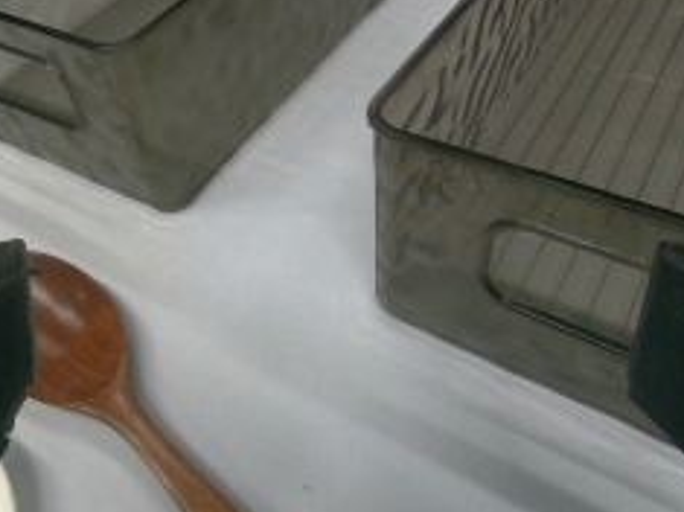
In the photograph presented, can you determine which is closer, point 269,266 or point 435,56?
point 435,56

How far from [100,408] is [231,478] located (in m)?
0.044

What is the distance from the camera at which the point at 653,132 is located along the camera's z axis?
0.254m

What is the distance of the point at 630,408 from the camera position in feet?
0.571

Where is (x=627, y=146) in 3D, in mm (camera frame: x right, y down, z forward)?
(106, -41, 249)

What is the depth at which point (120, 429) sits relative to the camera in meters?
0.178

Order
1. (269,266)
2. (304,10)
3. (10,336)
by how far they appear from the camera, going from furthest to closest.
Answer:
(304,10)
(269,266)
(10,336)

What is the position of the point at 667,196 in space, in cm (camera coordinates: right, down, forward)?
(11.2, -2.1, 23.2)

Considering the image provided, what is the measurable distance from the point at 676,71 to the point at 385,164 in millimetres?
184

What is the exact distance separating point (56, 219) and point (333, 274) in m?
0.116

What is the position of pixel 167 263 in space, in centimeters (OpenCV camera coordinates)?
(-6.4, 0.3, 22.6)

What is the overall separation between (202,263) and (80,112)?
70 mm

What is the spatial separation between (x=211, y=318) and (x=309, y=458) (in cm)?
5.8

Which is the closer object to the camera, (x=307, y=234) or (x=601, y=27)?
(x=307, y=234)

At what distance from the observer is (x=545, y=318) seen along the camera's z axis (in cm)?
16.5

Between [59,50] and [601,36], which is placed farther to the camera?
[601,36]

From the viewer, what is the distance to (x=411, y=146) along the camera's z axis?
0.476 feet

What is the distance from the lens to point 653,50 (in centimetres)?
28.7

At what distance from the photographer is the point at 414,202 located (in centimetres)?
15.9

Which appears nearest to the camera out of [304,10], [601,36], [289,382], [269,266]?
[289,382]

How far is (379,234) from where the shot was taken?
0.589ft

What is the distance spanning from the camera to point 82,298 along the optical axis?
0.649 feet

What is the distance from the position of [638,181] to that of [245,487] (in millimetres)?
171
